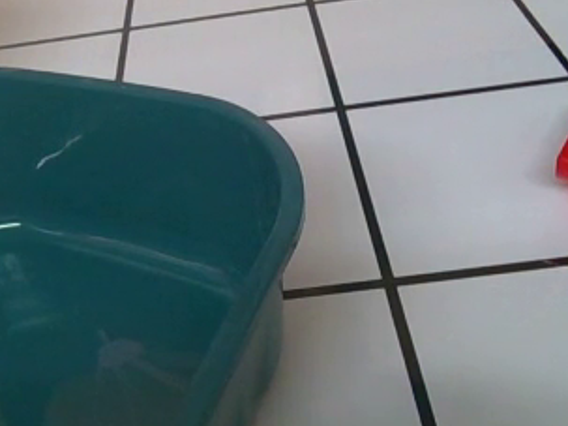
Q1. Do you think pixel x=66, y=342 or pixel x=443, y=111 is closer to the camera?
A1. pixel x=66, y=342

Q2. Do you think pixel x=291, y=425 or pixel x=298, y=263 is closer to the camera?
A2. pixel x=291, y=425

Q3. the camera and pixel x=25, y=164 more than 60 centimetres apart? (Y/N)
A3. N

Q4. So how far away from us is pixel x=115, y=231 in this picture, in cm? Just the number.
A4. 25.8

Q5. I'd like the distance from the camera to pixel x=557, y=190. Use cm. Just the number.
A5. 27.0

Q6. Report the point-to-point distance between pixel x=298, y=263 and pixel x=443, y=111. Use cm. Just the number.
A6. 10.2

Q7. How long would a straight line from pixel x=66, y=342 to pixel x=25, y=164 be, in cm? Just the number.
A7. 6.7

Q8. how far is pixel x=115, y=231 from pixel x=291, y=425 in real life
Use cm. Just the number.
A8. 9.4

